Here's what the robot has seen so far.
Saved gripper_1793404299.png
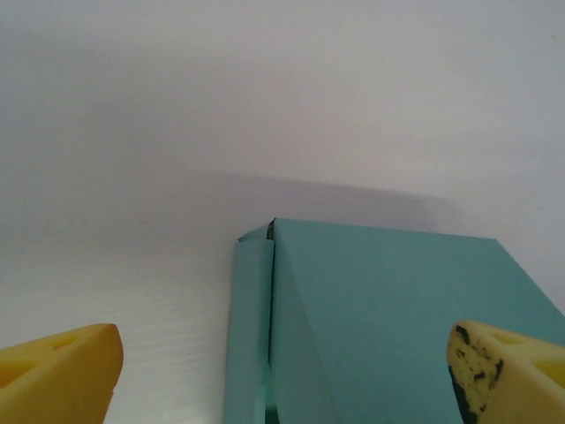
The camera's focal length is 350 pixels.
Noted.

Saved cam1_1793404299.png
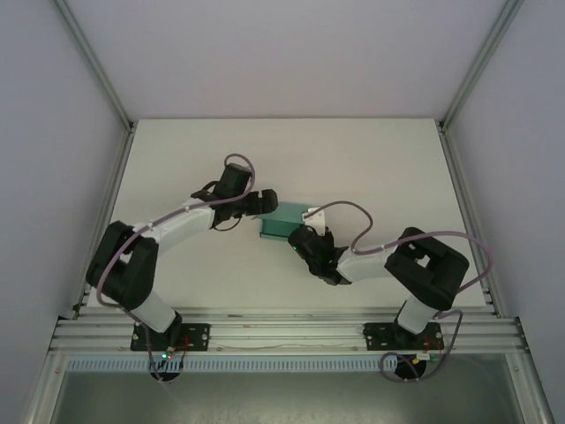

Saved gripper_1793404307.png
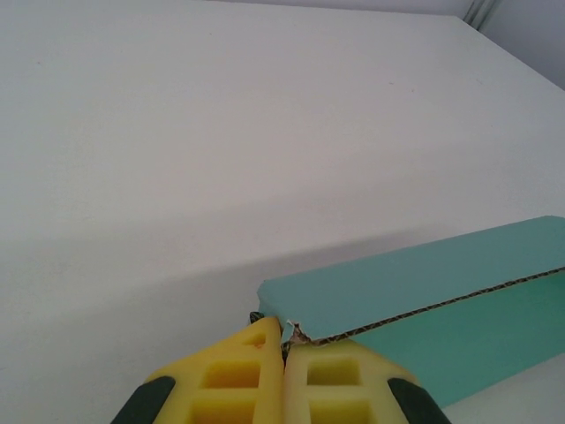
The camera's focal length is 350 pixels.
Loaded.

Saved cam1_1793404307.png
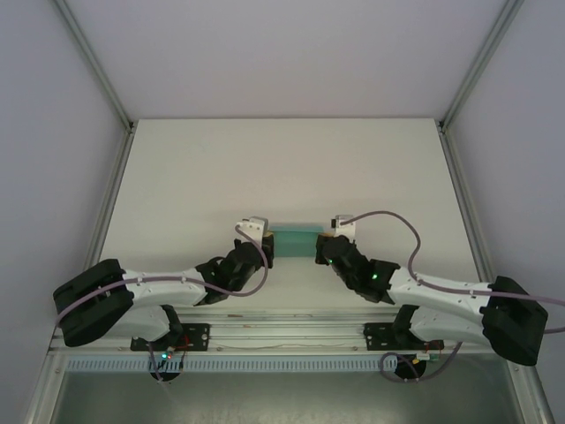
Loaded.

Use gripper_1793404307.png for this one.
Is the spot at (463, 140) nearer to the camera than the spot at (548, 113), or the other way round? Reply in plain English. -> Of the spot at (548, 113) and the spot at (463, 140), the one in front from the camera's view is the spot at (463, 140).
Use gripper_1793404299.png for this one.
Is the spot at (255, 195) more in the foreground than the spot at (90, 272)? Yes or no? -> no
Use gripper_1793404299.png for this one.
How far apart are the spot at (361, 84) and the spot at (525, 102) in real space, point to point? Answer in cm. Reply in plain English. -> Between the spot at (361, 84) and the spot at (525, 102), the distance is 16.8 centimetres.
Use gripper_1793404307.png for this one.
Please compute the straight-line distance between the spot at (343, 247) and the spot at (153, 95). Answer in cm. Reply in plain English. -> Measured in 3D, the distance from the spot at (343, 247) to the spot at (153, 95) is 22.7 centimetres.
